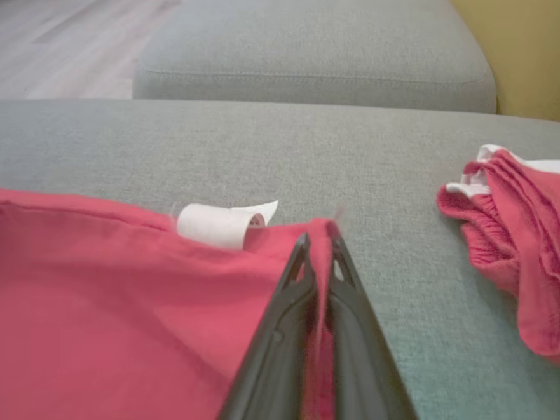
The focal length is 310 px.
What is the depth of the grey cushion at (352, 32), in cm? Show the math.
Actual span ≈ 48.8 cm
Endpoints: (164, 25), (473, 38)
Apparent span = √((473 - 164)² + (38 - 25)²) = 309 px
Depth = focal length · actual span / apparent span = 310 · 48.8 / 309 = 49.0 cm
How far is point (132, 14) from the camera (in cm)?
149.6
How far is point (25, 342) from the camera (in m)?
0.142
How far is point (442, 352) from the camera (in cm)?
14.9
